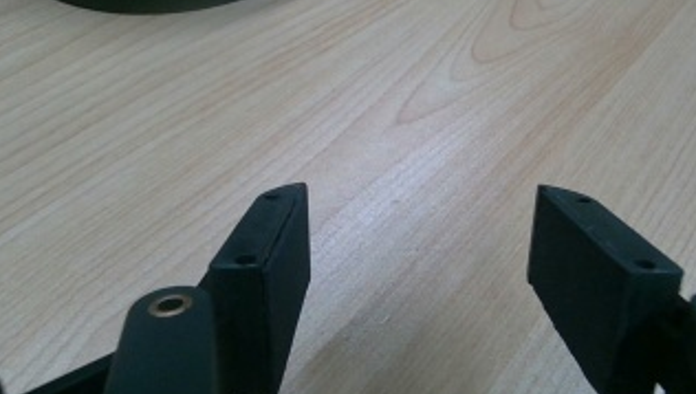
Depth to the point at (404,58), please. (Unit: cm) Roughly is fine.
The point at (404,58) sits about 18 cm away.
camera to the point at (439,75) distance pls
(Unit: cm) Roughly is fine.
Depth: 18 cm.
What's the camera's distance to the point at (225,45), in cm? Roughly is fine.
I'd estimate 19 cm.
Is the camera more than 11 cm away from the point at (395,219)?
yes
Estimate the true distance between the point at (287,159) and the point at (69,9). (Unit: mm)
Around 124 mm.
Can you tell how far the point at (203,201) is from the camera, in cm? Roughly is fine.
14 cm or so.
